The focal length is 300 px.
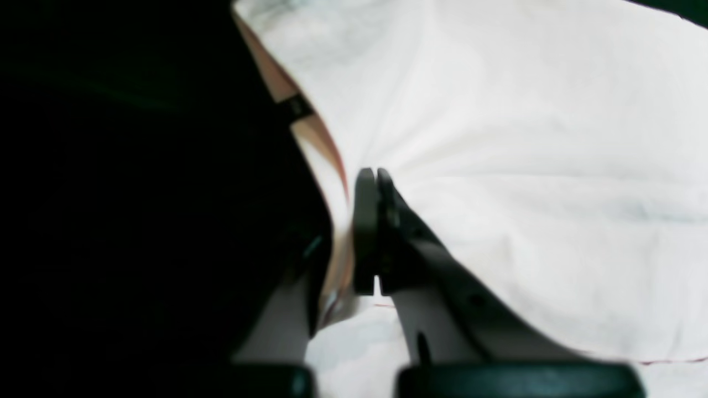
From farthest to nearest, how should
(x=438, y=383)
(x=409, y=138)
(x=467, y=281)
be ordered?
1. (x=409, y=138)
2. (x=467, y=281)
3. (x=438, y=383)

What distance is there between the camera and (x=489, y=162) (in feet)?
0.519

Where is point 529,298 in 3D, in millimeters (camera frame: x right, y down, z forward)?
(90, 51, 158)

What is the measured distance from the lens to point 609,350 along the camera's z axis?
164mm

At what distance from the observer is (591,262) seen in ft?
0.538

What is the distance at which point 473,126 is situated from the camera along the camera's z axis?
0.507 ft

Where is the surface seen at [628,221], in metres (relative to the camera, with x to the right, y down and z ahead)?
(0.151, 0.011, 0.166)

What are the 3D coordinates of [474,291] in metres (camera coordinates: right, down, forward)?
(0.025, 0.019, 0.064)

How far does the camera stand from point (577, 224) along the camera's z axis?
165 millimetres

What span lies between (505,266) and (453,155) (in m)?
0.065

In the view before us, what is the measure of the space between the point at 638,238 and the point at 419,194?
0.425 ft

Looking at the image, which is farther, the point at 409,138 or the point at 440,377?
the point at 409,138

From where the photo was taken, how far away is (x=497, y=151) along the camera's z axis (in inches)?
6.22

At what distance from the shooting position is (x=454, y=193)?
0.155 m

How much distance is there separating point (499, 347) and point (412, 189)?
0.339 feet

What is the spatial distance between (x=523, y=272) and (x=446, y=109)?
0.095 meters

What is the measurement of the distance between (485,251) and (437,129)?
68 mm

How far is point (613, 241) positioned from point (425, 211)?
11.1 cm

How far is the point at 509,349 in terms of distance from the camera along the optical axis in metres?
0.051

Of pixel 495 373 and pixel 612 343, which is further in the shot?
pixel 612 343

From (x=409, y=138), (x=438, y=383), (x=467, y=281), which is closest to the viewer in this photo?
(x=438, y=383)

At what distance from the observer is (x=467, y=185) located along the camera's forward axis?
157mm

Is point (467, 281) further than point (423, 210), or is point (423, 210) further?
point (423, 210)
